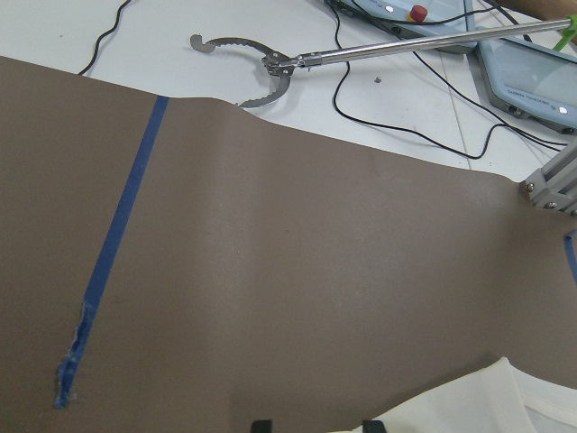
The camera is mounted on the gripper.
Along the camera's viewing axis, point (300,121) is 567 mm out.
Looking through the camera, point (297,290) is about 300 mm away.
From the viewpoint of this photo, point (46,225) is 277 mm away.
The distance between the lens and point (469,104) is 703 mm.
